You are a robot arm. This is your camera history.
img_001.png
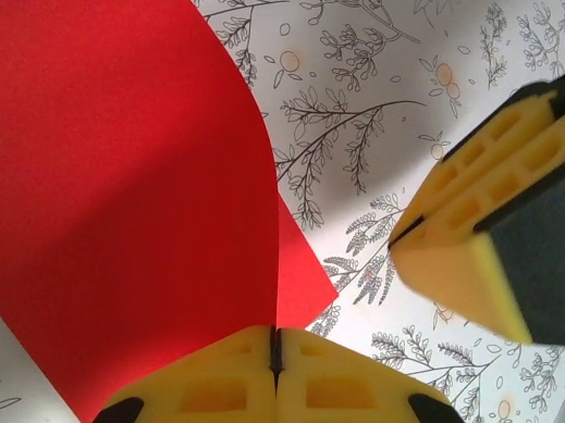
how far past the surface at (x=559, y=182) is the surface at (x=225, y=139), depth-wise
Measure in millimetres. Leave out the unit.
62
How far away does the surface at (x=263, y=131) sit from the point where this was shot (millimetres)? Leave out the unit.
163
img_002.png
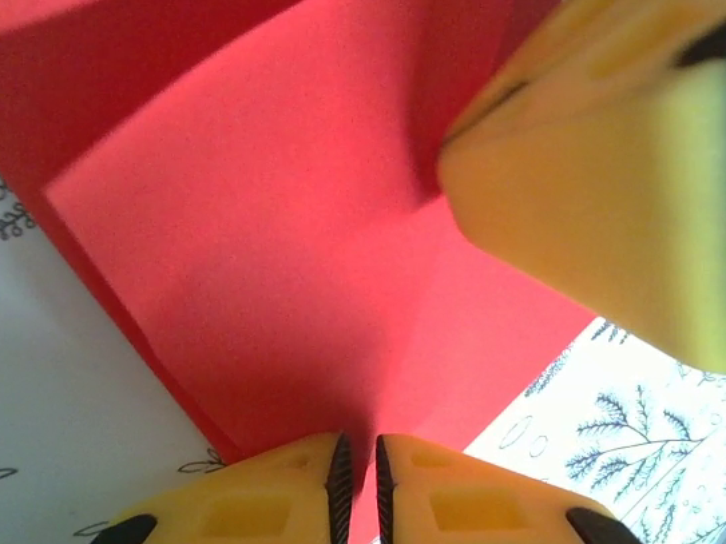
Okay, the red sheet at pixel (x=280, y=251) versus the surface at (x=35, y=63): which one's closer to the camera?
surface at (x=35, y=63)
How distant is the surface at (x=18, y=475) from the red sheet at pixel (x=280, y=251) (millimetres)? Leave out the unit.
45
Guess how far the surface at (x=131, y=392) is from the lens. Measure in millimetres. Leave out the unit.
71
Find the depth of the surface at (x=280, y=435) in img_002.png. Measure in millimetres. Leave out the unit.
85
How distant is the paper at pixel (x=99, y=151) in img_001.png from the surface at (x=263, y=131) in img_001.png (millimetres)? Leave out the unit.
61
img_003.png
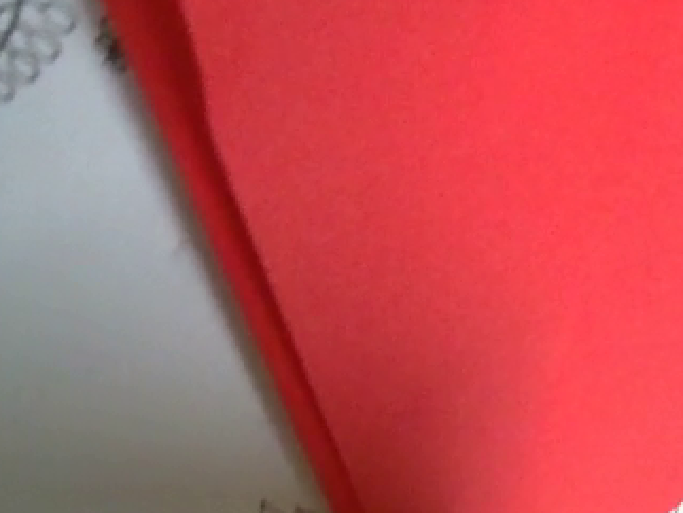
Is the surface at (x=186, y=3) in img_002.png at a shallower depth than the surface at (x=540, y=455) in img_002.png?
yes
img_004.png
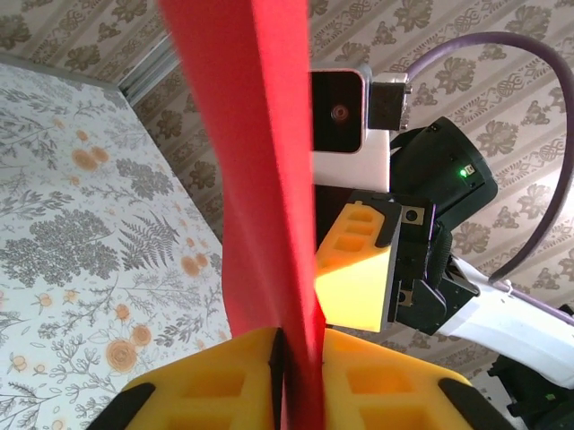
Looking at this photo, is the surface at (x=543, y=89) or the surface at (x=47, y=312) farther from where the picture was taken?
surface at (x=543, y=89)
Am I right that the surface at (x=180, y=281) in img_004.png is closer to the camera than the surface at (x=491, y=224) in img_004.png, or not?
yes
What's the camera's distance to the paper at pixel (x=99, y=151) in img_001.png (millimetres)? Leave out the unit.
133
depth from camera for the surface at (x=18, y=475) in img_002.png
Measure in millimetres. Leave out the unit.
66
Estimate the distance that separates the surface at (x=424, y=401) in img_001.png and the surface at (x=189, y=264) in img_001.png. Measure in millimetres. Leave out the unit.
97
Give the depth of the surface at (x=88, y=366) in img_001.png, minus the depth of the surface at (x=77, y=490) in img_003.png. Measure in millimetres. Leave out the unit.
55
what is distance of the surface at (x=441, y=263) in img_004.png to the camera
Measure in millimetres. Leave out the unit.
264
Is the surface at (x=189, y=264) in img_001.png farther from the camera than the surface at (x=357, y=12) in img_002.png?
yes
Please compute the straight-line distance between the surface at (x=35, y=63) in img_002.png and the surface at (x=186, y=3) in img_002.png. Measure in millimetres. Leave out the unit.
19
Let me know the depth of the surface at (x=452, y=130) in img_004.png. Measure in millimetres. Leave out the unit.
232
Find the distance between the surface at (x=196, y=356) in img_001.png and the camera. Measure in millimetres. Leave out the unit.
77
